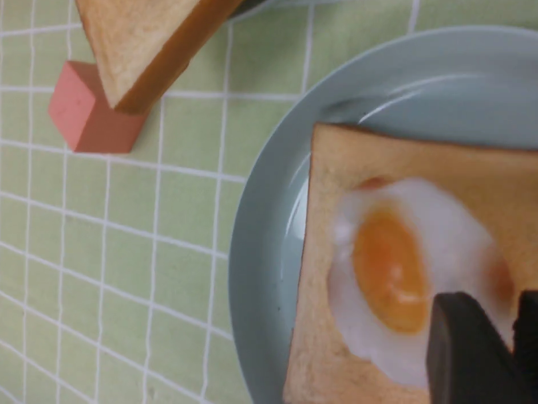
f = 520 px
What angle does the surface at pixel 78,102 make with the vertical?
89 degrees

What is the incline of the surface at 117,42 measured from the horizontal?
3 degrees

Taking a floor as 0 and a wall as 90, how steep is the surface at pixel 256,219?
63 degrees

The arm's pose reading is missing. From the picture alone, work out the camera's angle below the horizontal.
51 degrees

